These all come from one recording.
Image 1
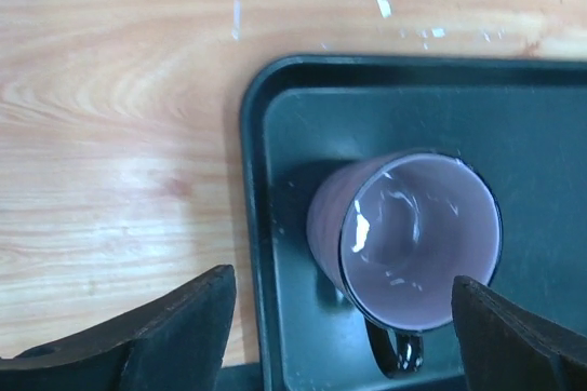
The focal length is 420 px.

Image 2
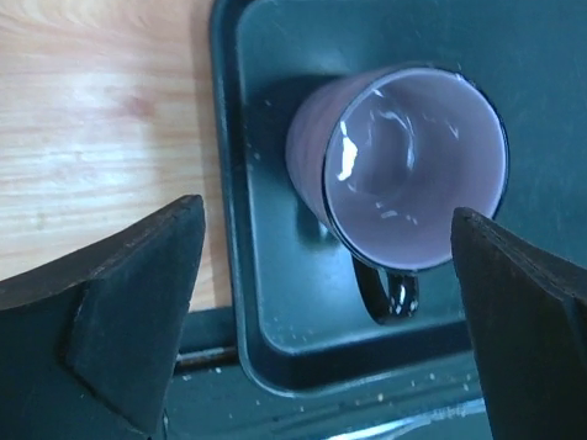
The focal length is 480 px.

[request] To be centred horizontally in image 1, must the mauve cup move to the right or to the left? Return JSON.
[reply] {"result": "left"}
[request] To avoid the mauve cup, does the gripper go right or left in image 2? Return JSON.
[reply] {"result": "left"}
